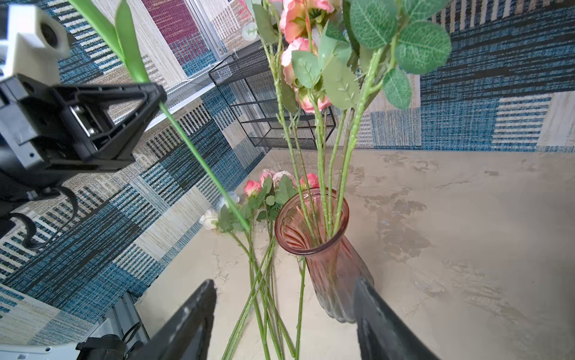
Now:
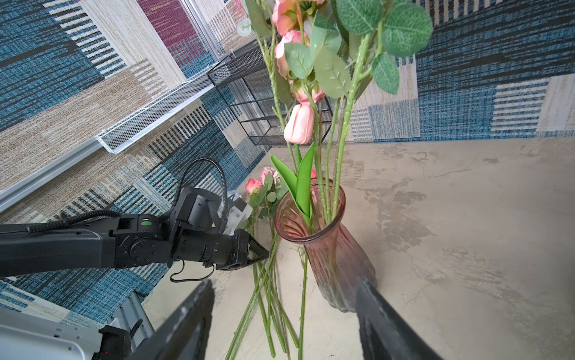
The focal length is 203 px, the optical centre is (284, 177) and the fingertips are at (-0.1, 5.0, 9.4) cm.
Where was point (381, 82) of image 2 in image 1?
[392, 98]
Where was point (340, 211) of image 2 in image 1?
[343, 224]
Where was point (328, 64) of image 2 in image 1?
[337, 75]
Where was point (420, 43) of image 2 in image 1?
[436, 62]
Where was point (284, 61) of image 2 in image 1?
[290, 69]
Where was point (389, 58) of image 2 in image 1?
[401, 74]
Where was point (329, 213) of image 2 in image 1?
[331, 224]
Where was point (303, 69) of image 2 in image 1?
[310, 78]
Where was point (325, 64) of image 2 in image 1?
[334, 76]
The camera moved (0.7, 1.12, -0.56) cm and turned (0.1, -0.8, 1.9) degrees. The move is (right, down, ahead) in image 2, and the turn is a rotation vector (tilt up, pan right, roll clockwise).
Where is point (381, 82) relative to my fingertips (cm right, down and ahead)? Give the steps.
Same point in image 1: (392, 98)
Lens distortion: small
Corrected for the turn = (392, 98) rotated by (-0.1, 0.8, -1.9) degrees = (393, 94)
Shift in x = 393 - 381 = 12 px
Pixels from centre = 393 - 284 = 109 px
Depth = (focal length * move right - pixels from centre * move ahead) / shift = (203 * 0.7 - 109 * (-0.56)) / 12 = (142.1 - (-61.04)) / 12 = 203.14 / 12 = 16.9 cm
Right of the camera ≈ 8.2 cm
Down from the camera ≈ -7.4 cm
Offset = (right, down, depth) - fingertips = (8.2, -7.4, 16.9) - (-0.1, 5.0, 9.4) = (8.3, -12.4, 7.5) cm
Between the fingers? no
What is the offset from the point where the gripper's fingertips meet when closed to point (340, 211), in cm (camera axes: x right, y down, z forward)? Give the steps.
Same point in image 1: (343, 224)
Lens distortion: small, but non-square pixels can throw off triangulation
Depth ≈ 23.1 cm
Right of the camera ≈ 6.4 cm
Down from the camera ≈ 3.6 cm
Offset = (right, down, depth) - fingertips = (6.4, 3.6, 23.1) - (-0.1, 5.0, 9.4) = (6.5, -1.4, 13.7) cm
Between the fingers? no
